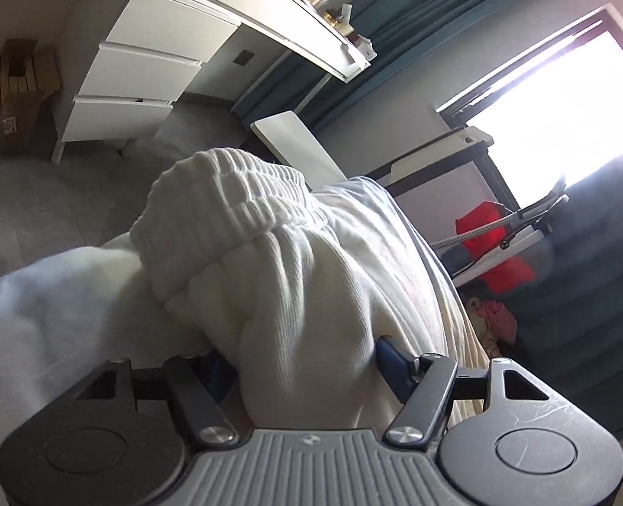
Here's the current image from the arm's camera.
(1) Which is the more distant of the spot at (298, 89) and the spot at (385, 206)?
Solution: the spot at (298, 89)
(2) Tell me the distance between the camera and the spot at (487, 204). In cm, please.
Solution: about 120 cm
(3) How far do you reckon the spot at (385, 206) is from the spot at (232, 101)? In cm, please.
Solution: about 158 cm
